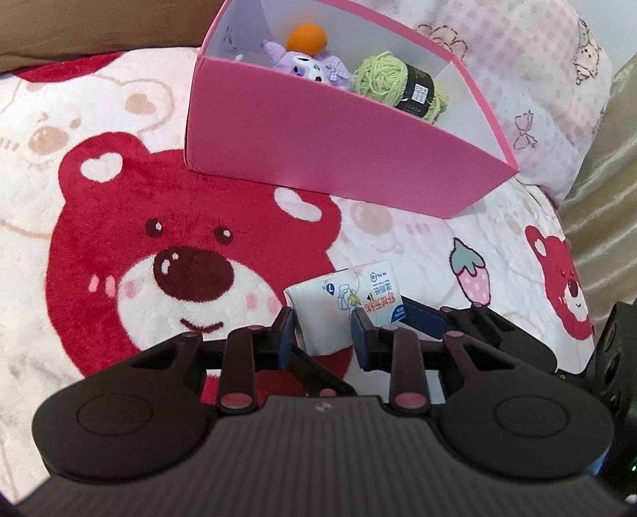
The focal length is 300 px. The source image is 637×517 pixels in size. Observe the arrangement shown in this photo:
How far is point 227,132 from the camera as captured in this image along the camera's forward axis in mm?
182

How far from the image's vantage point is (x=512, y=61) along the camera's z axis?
327mm

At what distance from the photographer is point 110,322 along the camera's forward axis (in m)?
0.144

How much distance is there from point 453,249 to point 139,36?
0.430 meters

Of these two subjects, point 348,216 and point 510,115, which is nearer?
point 348,216

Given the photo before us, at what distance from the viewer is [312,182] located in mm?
245

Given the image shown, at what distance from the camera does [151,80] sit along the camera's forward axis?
23.2 centimetres

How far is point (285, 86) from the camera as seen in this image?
0.151 meters

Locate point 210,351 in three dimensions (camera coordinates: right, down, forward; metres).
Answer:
(-0.037, 0.036, 0.091)

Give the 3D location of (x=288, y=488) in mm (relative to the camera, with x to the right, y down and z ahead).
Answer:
(-6, 41, 37)

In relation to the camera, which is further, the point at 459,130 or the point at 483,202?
the point at 483,202

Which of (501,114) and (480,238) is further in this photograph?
(501,114)

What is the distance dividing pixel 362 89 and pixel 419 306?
25.2 cm

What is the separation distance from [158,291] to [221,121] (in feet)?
0.380

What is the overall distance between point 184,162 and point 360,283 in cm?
16.7

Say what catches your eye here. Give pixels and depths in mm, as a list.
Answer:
- yarn (392,80): 288 mm

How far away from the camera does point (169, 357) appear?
0.264ft

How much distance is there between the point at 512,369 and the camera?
0.066 m
